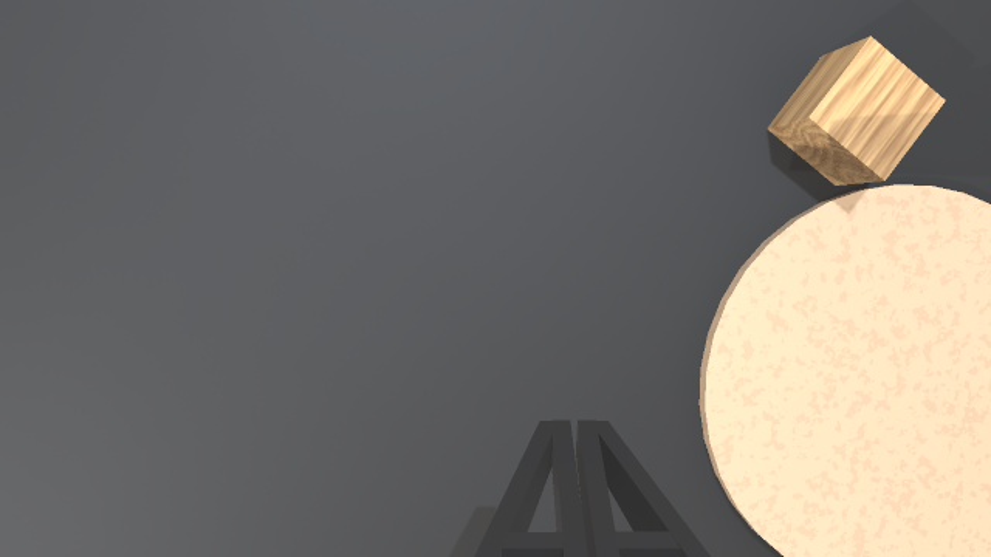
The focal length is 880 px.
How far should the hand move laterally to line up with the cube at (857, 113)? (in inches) 2.6 in to the right
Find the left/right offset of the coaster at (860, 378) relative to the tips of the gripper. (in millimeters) 75 mm to the right
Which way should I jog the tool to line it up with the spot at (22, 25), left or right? left
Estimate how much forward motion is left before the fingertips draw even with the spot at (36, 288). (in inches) 2.7 in
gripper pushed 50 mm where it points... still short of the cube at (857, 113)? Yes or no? yes
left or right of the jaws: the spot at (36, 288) left
